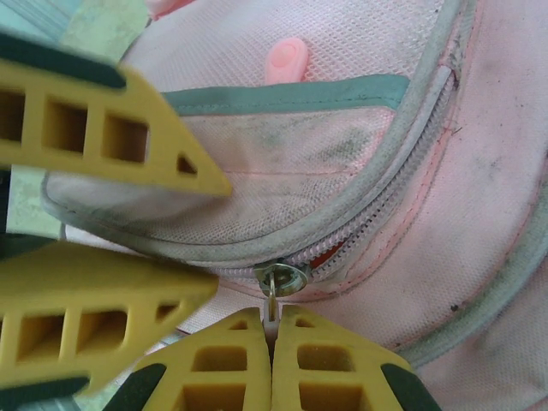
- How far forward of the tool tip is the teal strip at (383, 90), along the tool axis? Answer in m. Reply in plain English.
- Around 0.020 m to go.
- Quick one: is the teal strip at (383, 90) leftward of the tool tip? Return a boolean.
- false
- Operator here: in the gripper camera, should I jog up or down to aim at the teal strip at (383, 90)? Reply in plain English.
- Looks like up.
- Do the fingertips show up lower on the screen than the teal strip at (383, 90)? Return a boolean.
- True.
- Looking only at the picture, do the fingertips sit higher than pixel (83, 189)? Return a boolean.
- False.
